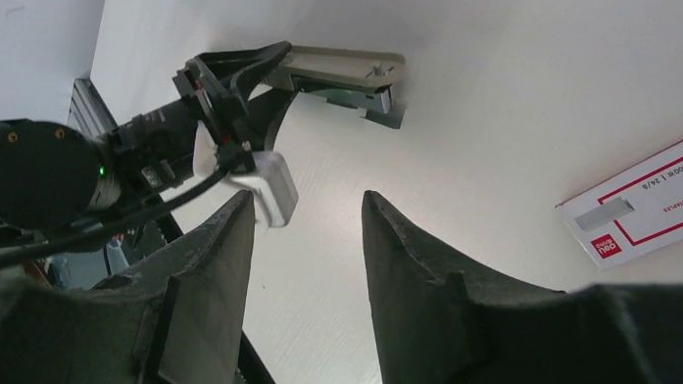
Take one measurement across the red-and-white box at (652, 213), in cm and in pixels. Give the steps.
True span: about 3.9 cm
Edge pixels: (628, 168), (669, 244)
Span in the image = sqrt((669 - 628)^2 + (244 - 168)^2) = 86 px
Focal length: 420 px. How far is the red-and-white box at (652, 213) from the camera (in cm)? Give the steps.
Distance = focal length * true span / span in the image = 420 * 3.9 / 86 = 19.0 cm
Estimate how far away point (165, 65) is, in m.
0.574
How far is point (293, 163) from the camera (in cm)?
39.6
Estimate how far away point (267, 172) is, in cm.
22.8
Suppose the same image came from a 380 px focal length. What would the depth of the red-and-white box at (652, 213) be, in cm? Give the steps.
Distance = focal length * true span / span in the image = 380 * 3.9 / 86 = 17.2 cm
